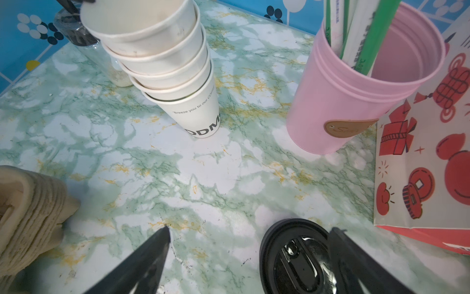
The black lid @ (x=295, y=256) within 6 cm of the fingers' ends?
no
